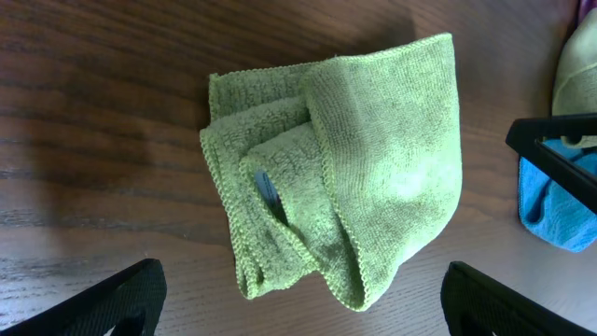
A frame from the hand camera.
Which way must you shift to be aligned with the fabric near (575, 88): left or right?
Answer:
right
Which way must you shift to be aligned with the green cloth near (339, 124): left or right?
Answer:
right
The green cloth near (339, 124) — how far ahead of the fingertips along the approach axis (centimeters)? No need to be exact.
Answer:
7 cm
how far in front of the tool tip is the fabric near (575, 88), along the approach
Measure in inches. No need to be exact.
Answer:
12 in
